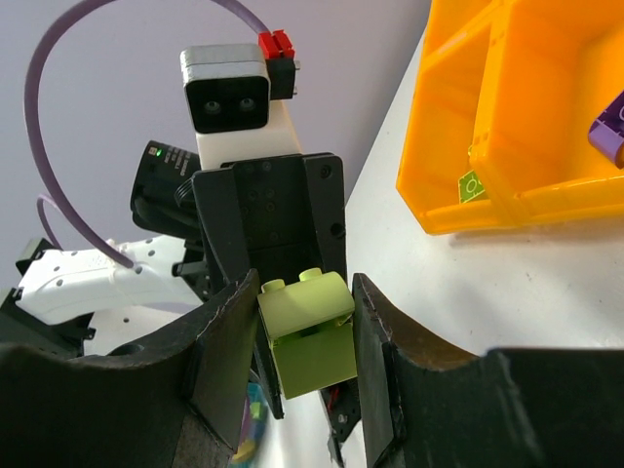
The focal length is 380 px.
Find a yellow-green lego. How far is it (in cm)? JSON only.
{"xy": [306, 314], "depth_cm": 13.0}
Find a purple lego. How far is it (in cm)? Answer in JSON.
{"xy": [607, 129], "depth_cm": 25.6}
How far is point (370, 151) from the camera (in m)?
0.69
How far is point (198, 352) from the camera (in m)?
0.07
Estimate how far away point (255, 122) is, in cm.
21.3
